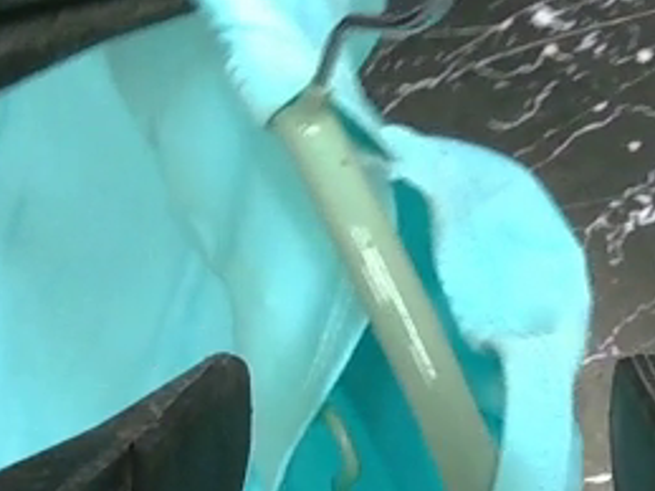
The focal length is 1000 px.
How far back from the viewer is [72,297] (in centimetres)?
49.2

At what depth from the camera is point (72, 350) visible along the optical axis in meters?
0.491

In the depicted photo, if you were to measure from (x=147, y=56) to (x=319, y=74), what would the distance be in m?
0.093

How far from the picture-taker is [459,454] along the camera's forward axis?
181mm

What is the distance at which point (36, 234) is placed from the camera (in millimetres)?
498

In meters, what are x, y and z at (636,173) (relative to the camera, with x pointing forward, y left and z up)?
(0.491, -0.157, 0.037)

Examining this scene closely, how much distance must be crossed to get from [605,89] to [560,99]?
0.96 inches

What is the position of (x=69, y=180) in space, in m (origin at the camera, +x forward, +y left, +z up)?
(0.494, 0.119, 0.030)

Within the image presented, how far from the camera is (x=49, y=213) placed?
49.7 cm

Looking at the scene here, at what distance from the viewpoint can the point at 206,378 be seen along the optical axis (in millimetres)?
135

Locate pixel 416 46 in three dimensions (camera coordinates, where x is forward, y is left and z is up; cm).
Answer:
(51.8, -4.7, 10.3)

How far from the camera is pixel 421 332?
18.3 centimetres

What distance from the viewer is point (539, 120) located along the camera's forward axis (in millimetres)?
502

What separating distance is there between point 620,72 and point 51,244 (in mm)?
294

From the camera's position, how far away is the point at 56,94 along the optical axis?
1.630 ft

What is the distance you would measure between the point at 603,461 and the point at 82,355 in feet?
0.832
